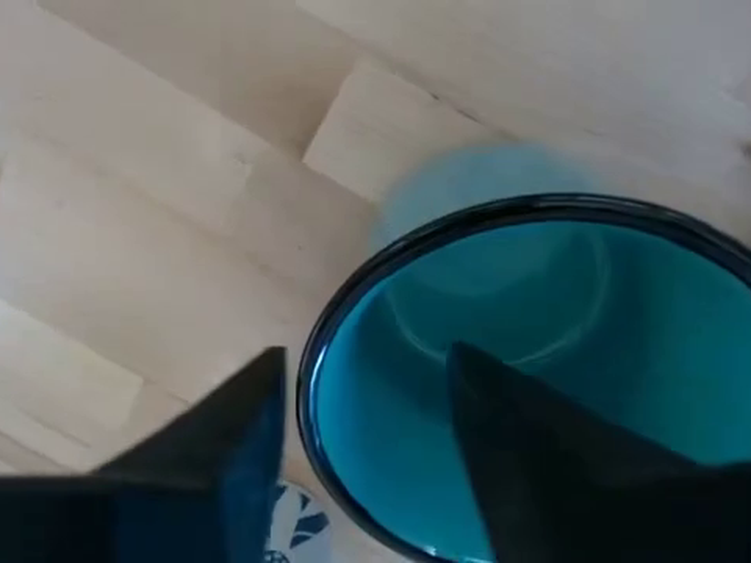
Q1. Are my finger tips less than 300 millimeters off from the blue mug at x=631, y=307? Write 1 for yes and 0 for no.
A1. 1

